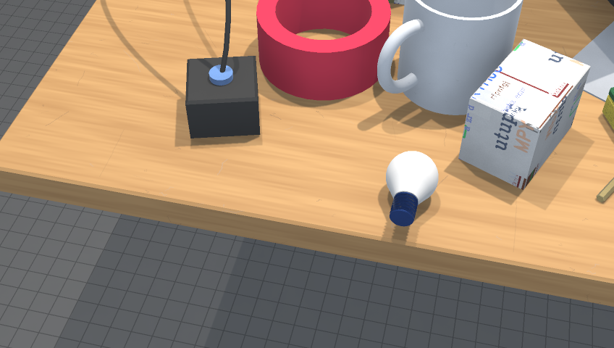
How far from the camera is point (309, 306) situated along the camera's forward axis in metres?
1.50

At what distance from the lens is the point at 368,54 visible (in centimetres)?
63.3

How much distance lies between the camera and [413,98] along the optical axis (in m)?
0.65

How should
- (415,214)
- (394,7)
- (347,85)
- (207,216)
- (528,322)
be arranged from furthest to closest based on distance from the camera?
(528,322) → (394,7) → (347,85) → (207,216) → (415,214)

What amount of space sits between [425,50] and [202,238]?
3.496ft

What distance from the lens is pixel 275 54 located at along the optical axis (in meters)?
0.64

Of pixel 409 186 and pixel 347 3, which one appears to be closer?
pixel 409 186

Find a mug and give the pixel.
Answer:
(448, 50)

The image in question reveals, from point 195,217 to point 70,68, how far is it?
186 millimetres

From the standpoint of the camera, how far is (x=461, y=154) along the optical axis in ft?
1.98

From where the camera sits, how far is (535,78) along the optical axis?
57.5 cm

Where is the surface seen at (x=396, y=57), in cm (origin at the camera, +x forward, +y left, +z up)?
(68.6, -7.4, 9.6)

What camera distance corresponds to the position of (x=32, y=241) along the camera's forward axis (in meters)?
1.60

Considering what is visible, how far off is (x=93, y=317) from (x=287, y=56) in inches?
39.26

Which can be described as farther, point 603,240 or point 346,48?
point 346,48

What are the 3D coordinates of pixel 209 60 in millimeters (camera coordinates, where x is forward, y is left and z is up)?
(625, 73, 85)

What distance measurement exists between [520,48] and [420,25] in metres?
0.07

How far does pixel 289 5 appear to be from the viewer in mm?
680

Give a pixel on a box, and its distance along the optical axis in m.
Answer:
[522,112], 0.552 m
